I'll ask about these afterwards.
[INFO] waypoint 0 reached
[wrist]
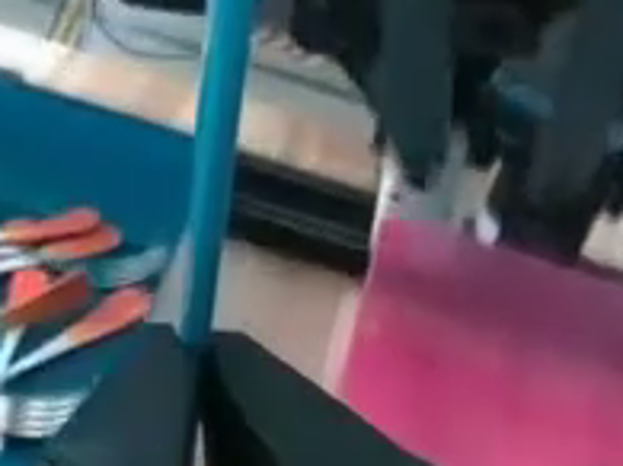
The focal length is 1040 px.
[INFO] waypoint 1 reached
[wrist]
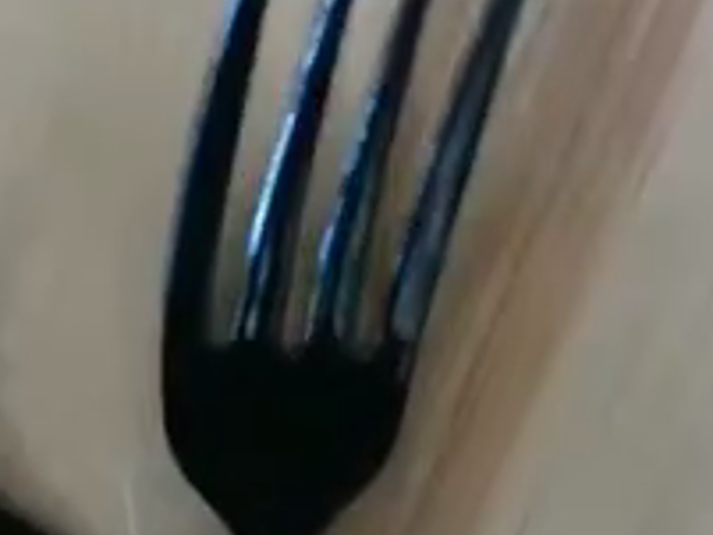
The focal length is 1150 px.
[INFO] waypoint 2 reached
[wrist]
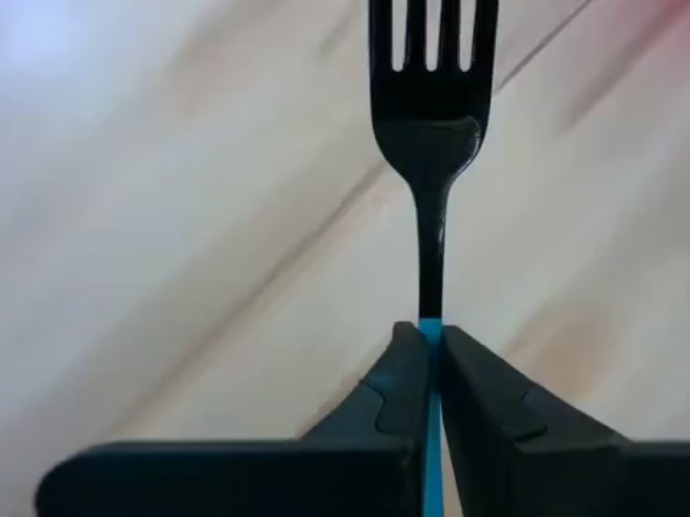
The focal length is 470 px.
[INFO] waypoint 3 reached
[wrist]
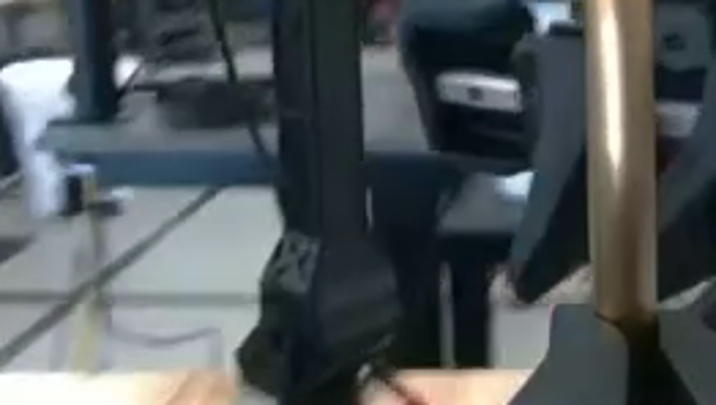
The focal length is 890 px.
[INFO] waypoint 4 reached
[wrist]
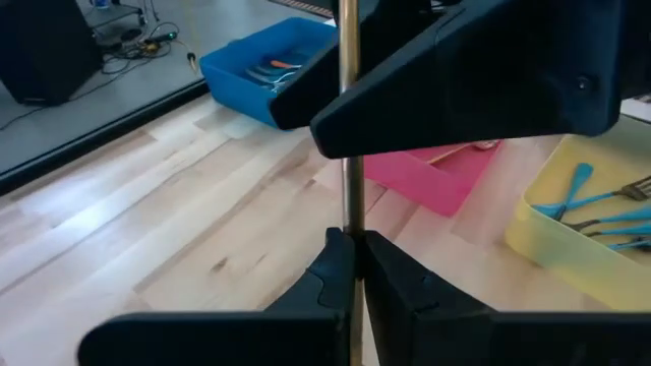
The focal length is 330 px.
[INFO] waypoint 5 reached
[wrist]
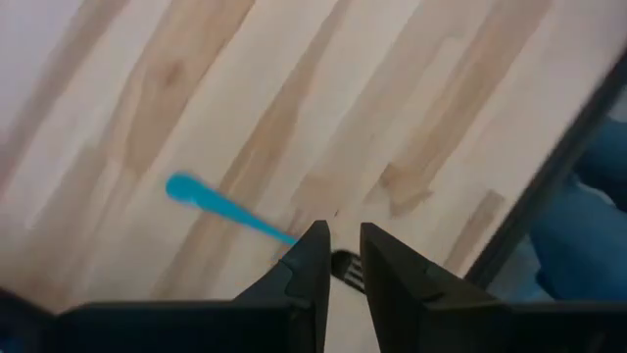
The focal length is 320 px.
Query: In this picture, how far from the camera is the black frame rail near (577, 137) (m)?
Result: About 0.226 m
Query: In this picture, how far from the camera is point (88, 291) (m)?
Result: About 0.218 m
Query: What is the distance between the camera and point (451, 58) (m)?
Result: About 0.216 m
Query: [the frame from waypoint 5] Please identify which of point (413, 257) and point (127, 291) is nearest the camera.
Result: Point (413, 257)
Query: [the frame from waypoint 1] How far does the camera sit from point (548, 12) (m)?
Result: About 0.087 m
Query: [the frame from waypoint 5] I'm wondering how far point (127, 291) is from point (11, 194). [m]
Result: About 0.098 m
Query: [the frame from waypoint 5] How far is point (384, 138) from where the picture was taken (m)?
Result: About 0.220 m
